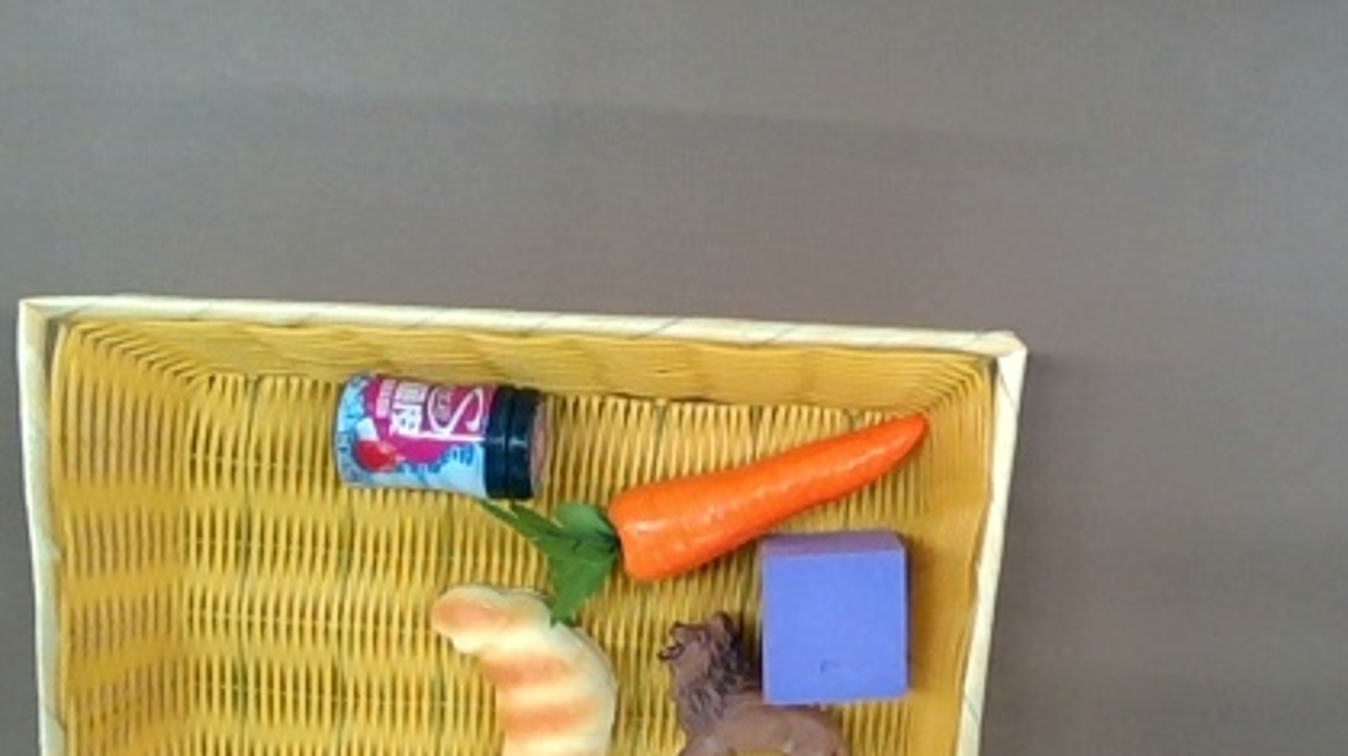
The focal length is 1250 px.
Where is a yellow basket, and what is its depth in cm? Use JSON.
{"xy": [262, 728], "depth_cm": 56.2}
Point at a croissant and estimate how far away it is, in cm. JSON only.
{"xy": [554, 680], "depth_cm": 53.3}
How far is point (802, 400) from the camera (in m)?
0.54
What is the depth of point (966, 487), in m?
0.52
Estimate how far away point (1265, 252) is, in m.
0.55
